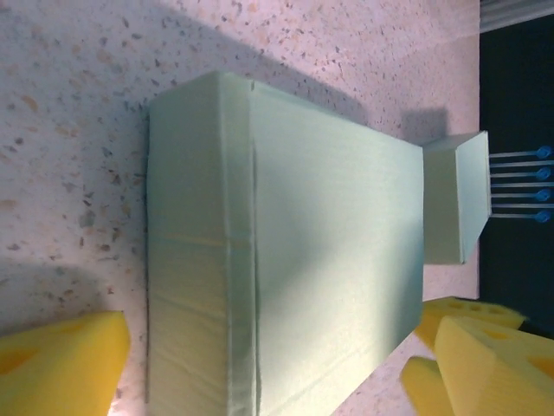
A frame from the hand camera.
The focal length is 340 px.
How far is the paper box located at (286, 207) laterally from where the fingertips are?

Right by 0.1 cm.

how far forward along the approach axis is the paper box located at (286, 207) relative to the finger tips

2.1 cm.

In the end effector's frame, where vertically is the paper box located at (286, 207) compared with the gripper's line of pointing?
[A] up by 2.8 cm [B] down by 2.8 cm

A

